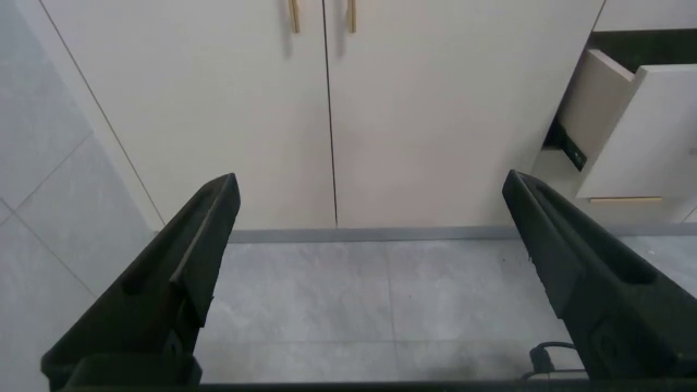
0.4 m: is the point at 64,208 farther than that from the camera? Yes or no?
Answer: Yes
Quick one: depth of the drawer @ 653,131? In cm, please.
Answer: 54.3 cm
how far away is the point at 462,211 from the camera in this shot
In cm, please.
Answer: 85.5 cm
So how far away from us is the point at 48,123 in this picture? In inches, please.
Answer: 21.8 in
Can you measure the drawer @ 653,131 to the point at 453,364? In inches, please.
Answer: 22.5 in
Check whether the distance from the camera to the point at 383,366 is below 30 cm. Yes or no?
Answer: No
